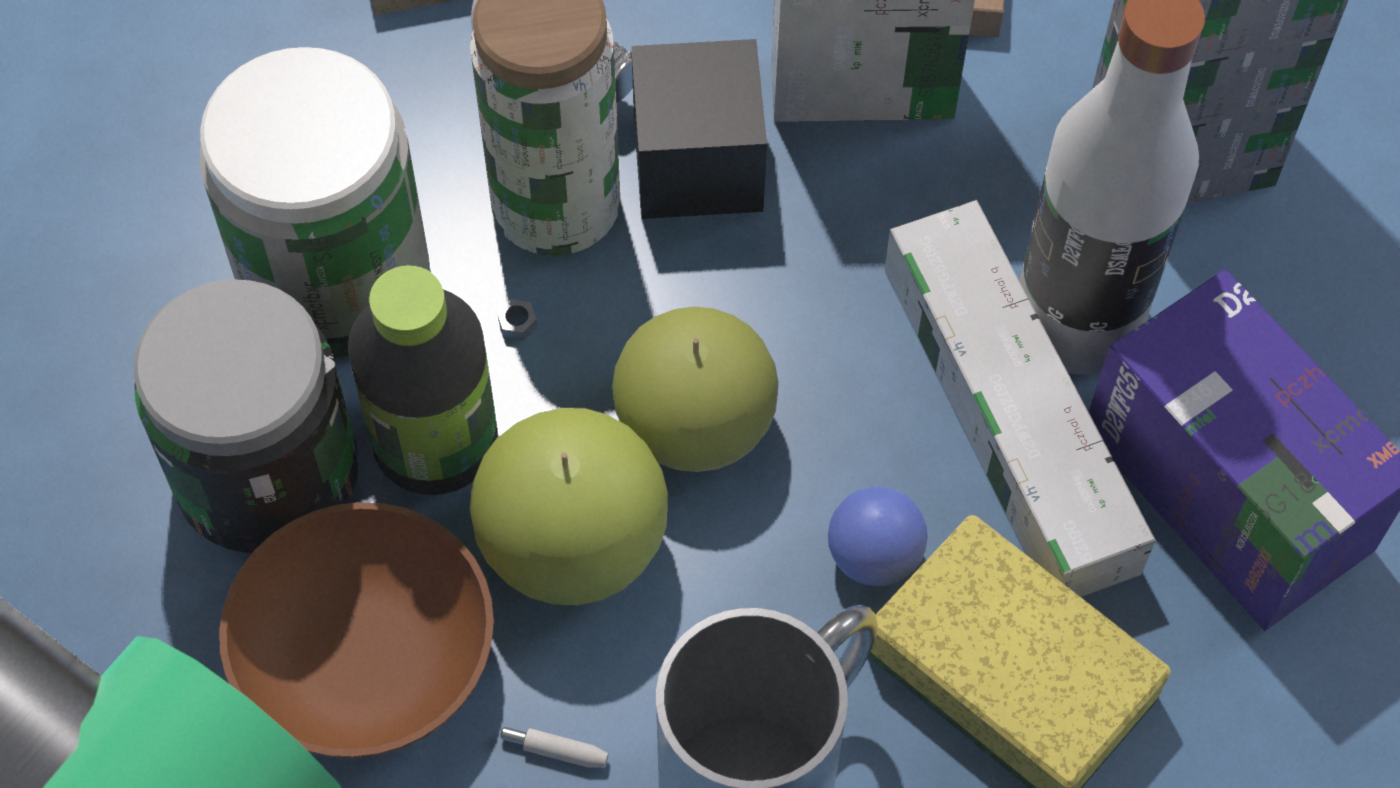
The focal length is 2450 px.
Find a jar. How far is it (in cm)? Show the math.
Pixel: (548, 120)
Edge pixels: (481, 129), (616, 123)
Apparent size = √((616 - 481)² + (129 - 123)²) = 135 px
Real size ≈ 5.9 cm
Distance = focal length × real size / apparent size = 2450 × 5.9 / 135 = 107.1 cm
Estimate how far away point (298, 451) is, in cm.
100.0
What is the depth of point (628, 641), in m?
1.052
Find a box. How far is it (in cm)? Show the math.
Pixel: (1017, 401)
Edge pixels: (918, 220), (1110, 585)
Apparent size = √((1110 - 918)² + (585 - 220)²) = 412 px
Real size ≈ 18.7 cm
Distance = focal length × real size / apparent size = 2450 × 18.7 / 412 = 111.2 cm
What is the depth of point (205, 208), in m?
1.153
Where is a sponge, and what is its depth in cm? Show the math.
Pixel: (1016, 659)
Edge pixels: (912, 575), (1119, 744)
Apparent size = √((1119 - 912)² + (744 - 575)²) = 267 px
Real size ≈ 11.0 cm
Distance = focal length × real size / apparent size = 2450 × 11.0 / 267 = 100.9 cm
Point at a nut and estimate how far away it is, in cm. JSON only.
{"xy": [514, 310], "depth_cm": 112.3}
